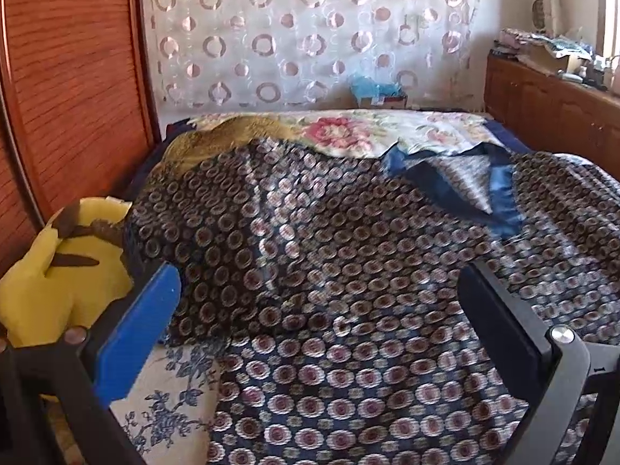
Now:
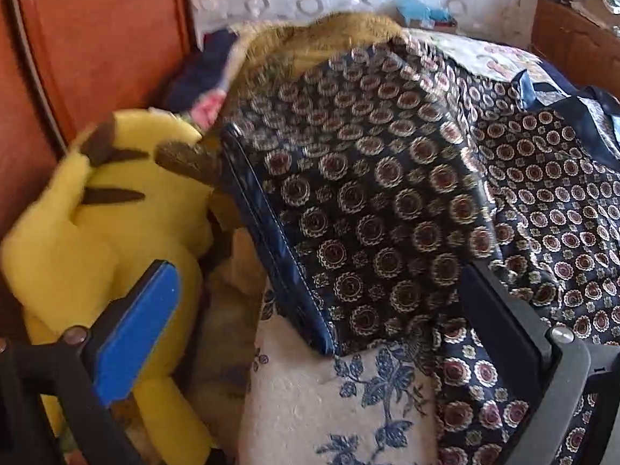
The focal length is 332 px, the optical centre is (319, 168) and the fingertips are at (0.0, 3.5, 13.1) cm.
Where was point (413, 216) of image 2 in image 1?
[215, 263]
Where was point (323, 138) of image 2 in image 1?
[177, 218]
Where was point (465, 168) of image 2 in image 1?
[250, 232]
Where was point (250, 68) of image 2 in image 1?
[154, 170]
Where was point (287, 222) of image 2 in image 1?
[149, 266]
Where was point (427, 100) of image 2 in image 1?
[244, 188]
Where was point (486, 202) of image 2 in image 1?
[262, 253]
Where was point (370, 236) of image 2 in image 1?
[193, 276]
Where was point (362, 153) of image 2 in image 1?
[188, 225]
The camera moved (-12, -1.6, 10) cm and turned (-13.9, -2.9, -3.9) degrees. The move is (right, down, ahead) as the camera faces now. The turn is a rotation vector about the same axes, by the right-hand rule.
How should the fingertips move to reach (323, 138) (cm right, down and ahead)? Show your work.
In image 1: (177, 218)
Lens distortion: too large to triangulate
Estimated depth: about 19.5 cm
Right of the camera = (x - centre x) * depth / focal length = (323 - 319) * 19.5 / 332 = 0.2 cm
Down from the camera = (y - centre y) * depth / focal length = (138 - 168) * 19.5 / 332 = -1.8 cm
Offset = (right, down, depth) - fingertips = (0.2, -1.8, 19.5) - (0.0, 3.5, 13.1) = (0.2, -5.3, 6.4) cm
Between the fingers? no
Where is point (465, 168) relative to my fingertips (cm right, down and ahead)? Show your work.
In image 1: (250, 232)
Lens distortion: small
Without the rotation = (250, 232) rotated by (13.9, 2.9, 3.9) degrees = (267, 146)
Disparity in x = 267 - 465 = -198 px
Pixels from centre = 267 - 319 = -52 px
Depth = (focal length * move right - pixels from centre * move ahead) / disparity = (332 * (-12) - (-52) * 10) / (-198) = (-3984 - (-520)) / (-198) = -3464 / (-198) = 17.5 cm
Right of the camera: about 8.2 cm
Down from the camera: about 0.0 cm
Offset = (right, down, depth) - fingertips = (8.2, 0.0, 17.5) - (0.0, 3.5, 13.1) = (8.2, -3.5, 4.4) cm
Between the fingers? no
